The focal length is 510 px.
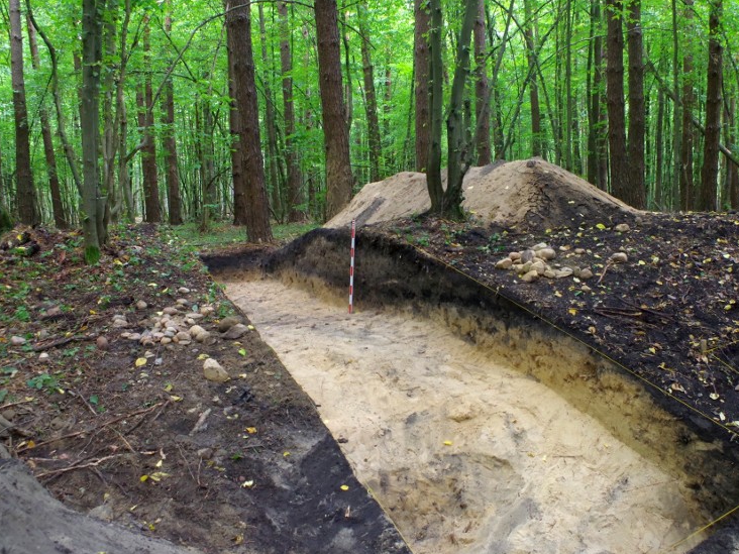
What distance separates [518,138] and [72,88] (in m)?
15.9

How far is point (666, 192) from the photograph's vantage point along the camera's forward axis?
18253 mm

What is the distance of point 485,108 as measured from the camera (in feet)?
22.4

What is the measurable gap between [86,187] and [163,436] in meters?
3.54

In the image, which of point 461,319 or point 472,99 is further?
point 472,99

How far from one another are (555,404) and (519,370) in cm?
54

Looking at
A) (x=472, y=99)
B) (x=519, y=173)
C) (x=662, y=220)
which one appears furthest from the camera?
(x=472, y=99)

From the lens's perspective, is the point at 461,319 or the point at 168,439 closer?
the point at 168,439

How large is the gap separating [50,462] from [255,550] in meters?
1.25

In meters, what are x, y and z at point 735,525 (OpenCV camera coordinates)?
(1.94, 1.32, 2.65)

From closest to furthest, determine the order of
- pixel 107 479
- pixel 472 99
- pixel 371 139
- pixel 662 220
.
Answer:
pixel 107 479, pixel 662 220, pixel 472 99, pixel 371 139

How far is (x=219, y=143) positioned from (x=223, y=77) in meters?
2.61

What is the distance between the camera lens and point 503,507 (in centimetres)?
341

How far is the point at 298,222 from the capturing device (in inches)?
604

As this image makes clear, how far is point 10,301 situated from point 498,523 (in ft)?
14.7

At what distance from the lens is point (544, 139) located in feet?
56.6

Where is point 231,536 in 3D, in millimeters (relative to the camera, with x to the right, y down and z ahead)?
(-707, 1336, 2679)

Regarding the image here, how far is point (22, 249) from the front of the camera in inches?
228

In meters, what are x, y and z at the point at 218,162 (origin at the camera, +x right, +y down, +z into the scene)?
(-5.98, -4.53, 20.71)

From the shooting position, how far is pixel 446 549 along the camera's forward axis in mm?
3203

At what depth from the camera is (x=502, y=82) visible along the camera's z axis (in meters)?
17.5

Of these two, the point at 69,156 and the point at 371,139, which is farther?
the point at 371,139

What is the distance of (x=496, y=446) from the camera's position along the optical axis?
386 centimetres
